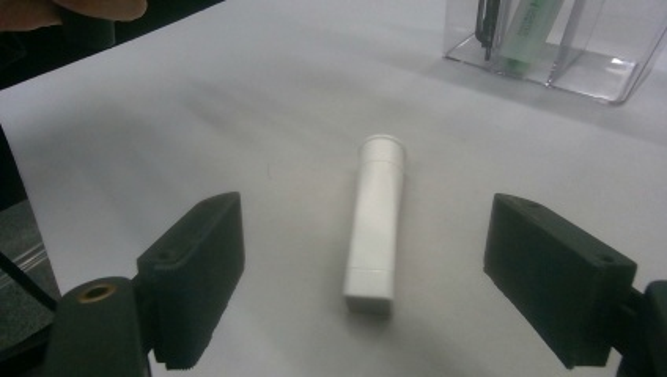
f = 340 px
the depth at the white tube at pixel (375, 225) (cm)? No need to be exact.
15
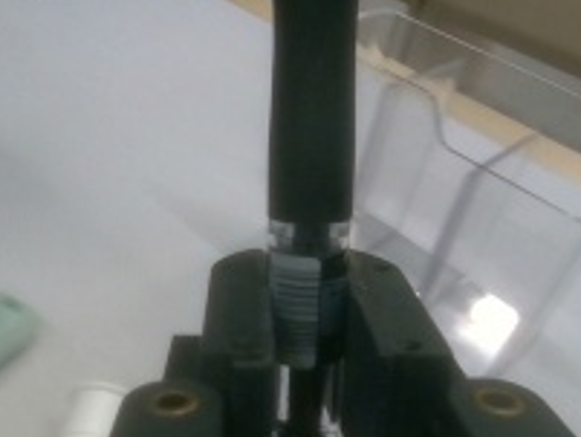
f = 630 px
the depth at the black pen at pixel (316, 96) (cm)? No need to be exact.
9
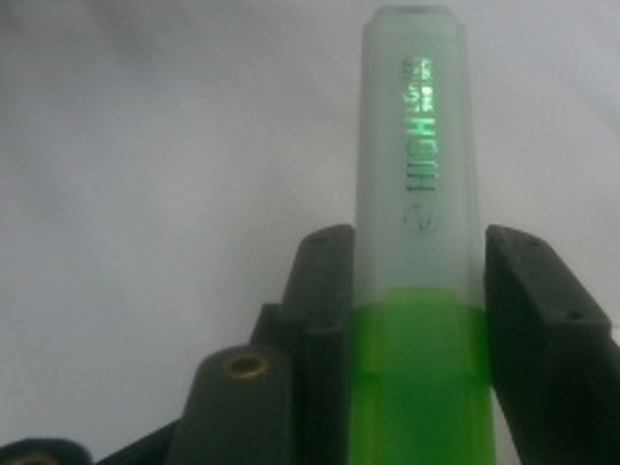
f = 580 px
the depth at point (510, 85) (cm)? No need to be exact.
24
